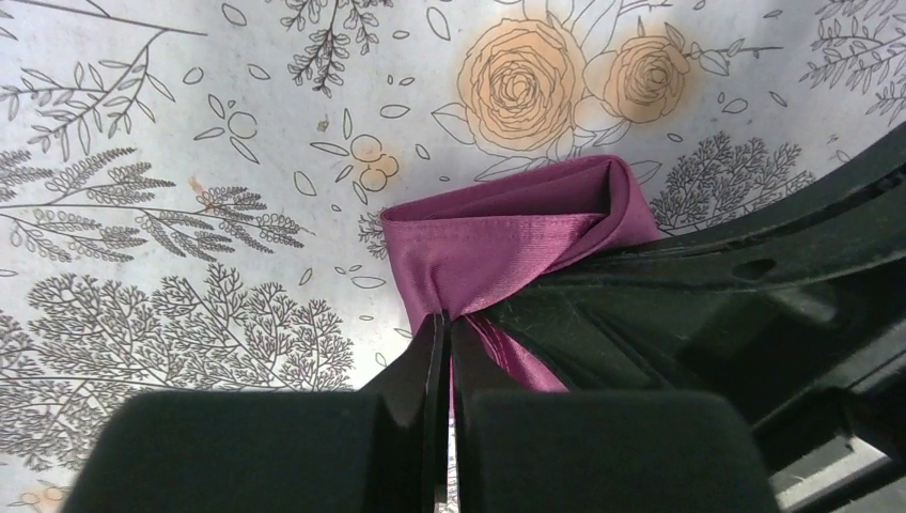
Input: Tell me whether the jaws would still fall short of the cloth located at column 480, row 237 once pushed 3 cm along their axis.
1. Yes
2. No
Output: 2
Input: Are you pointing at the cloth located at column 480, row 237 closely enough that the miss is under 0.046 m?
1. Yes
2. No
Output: 1
